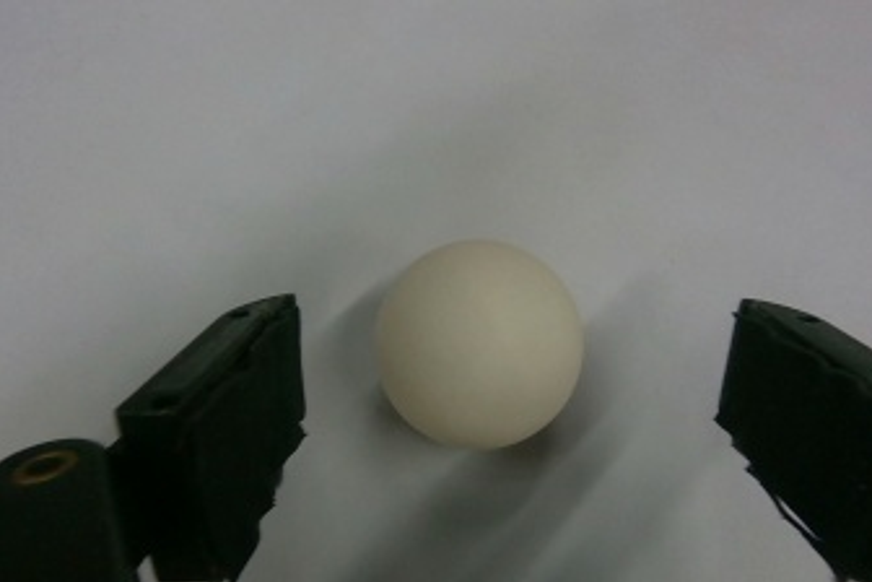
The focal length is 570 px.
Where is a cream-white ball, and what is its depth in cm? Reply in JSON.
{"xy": [478, 346], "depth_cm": 9.6}
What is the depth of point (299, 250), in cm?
13.8
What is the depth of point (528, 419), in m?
0.103
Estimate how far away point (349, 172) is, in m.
0.146
